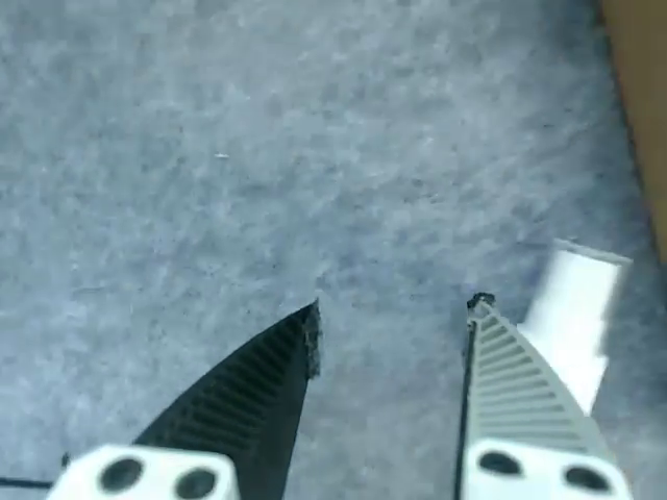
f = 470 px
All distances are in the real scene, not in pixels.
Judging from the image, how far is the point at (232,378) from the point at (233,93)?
approx 0.072 m
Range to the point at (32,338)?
It's roughly 0.143 m from the lens.
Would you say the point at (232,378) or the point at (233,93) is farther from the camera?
It would be the point at (233,93).
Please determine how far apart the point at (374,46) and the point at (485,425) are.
Just about 0.090 m.
